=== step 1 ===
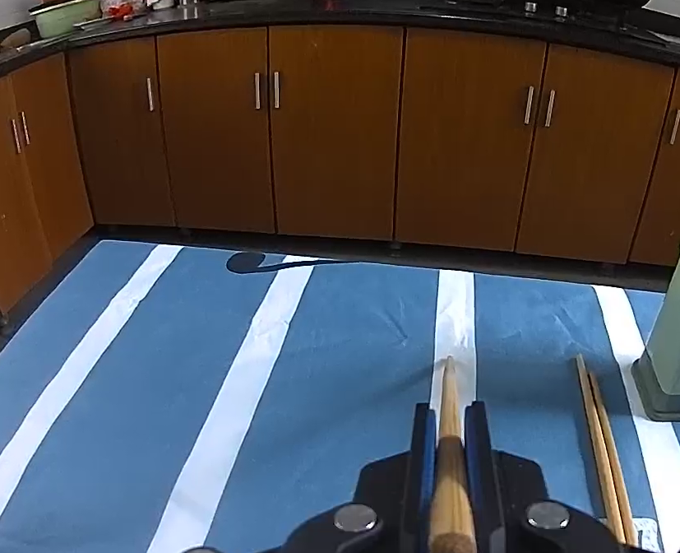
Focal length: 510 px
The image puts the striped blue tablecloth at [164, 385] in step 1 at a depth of 1.0 ft.
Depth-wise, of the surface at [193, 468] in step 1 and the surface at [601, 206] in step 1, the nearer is the surface at [193, 468] in step 1.
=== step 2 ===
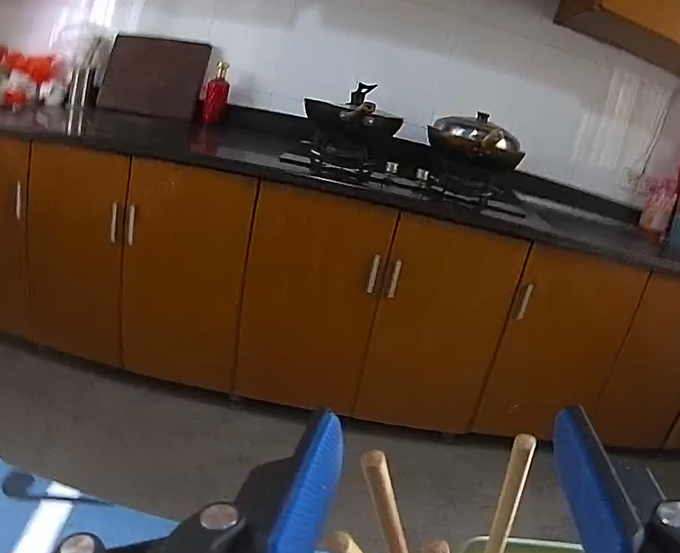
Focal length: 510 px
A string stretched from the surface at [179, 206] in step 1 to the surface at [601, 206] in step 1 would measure 4.4 ft.
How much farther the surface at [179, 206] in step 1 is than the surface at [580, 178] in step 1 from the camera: 1.1 ft.
